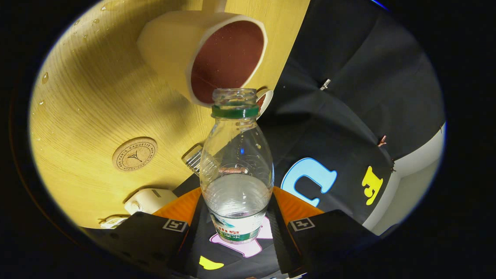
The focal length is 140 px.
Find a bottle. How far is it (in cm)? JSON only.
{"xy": [235, 164], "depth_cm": 9.2}
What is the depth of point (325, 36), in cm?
59.9
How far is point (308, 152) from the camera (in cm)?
69.8
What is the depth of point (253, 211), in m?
0.10
